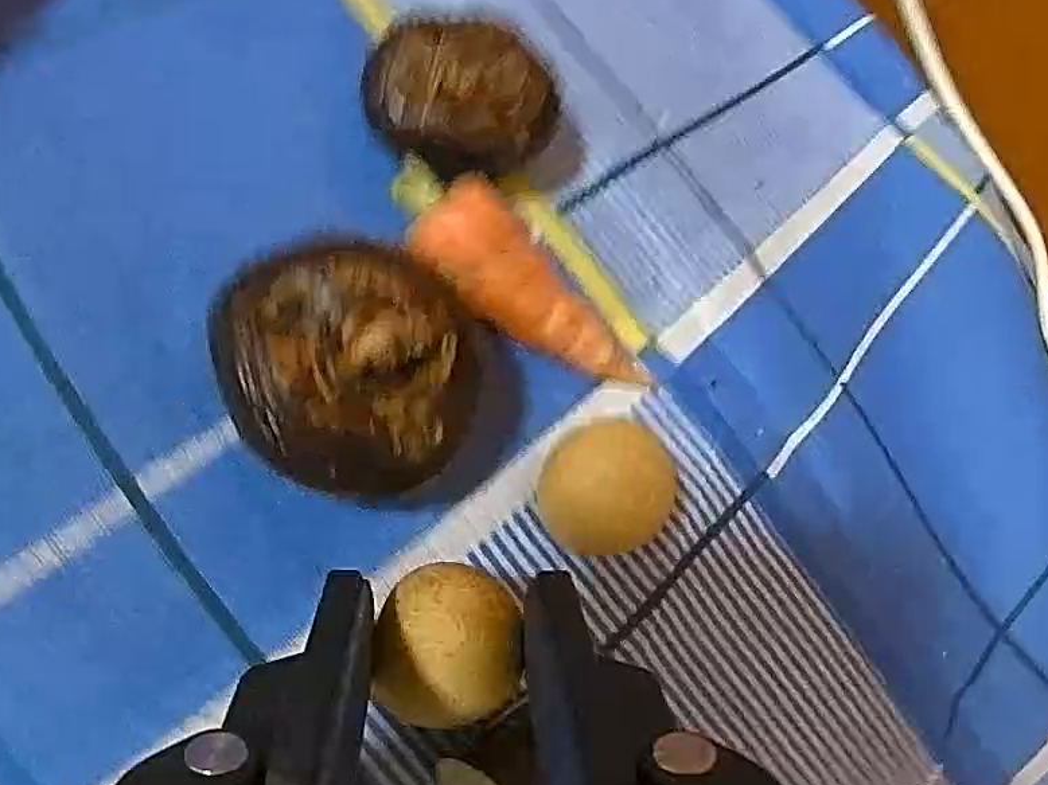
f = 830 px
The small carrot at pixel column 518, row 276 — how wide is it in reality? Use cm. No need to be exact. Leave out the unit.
2

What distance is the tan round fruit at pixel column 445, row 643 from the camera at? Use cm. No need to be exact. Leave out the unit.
12

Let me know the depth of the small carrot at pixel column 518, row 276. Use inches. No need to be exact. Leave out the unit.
6

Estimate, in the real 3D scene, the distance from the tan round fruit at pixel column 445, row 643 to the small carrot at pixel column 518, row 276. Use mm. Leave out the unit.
74

